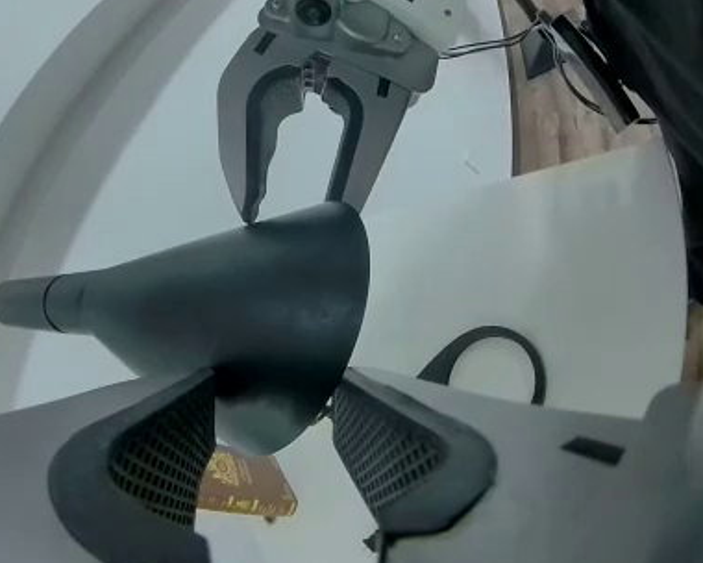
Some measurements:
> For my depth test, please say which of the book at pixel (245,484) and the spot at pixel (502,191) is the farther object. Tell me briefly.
The book at pixel (245,484), by depth.
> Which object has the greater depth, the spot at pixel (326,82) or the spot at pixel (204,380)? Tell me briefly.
The spot at pixel (326,82), by depth.
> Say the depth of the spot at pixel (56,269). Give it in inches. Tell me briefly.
Looks like 13.3 in.
